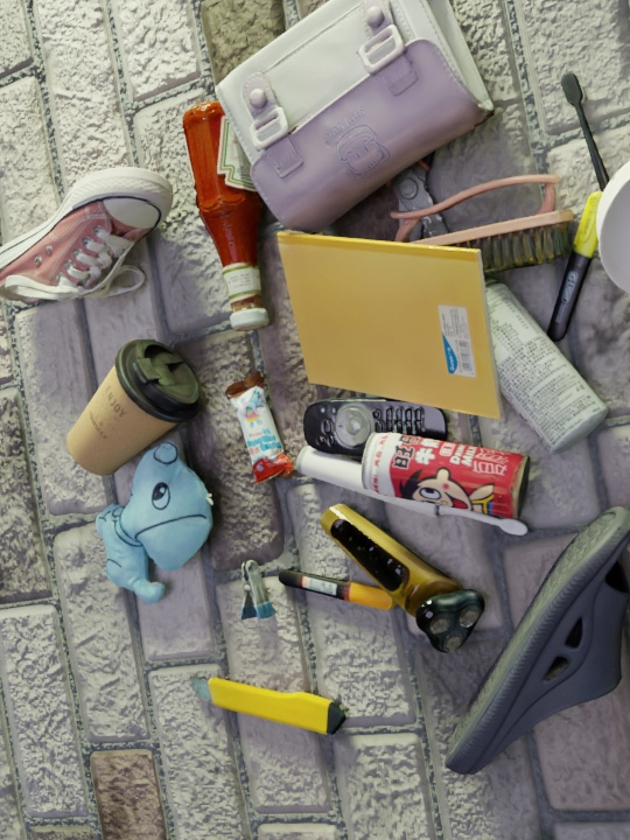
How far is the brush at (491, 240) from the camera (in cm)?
86.4
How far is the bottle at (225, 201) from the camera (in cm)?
98.1
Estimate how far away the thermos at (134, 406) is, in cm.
102.6
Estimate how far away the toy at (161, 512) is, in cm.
104.1
